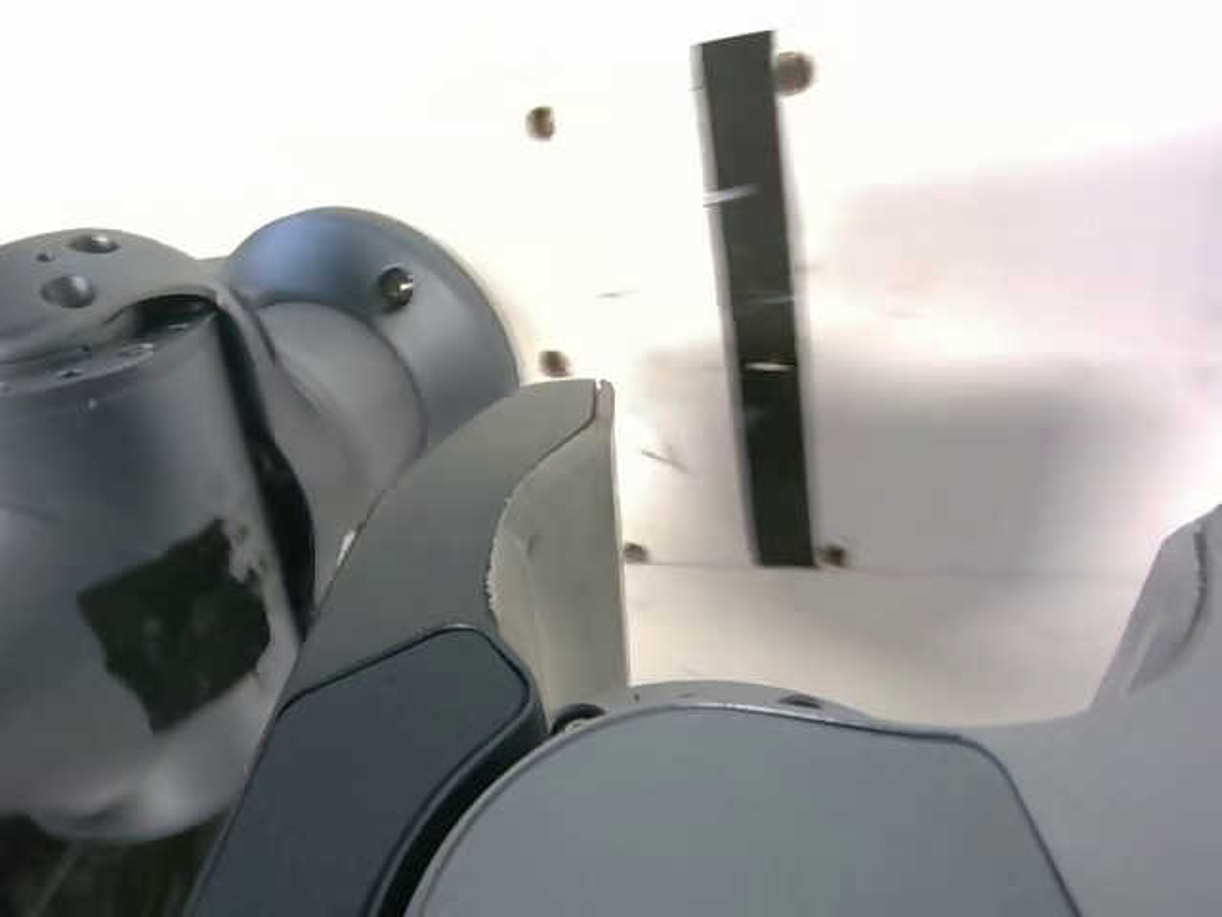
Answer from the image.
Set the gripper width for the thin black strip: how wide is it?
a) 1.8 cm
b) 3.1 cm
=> a) 1.8 cm
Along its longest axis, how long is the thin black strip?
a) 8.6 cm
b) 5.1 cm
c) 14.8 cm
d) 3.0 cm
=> c) 14.8 cm
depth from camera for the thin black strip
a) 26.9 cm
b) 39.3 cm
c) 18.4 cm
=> c) 18.4 cm
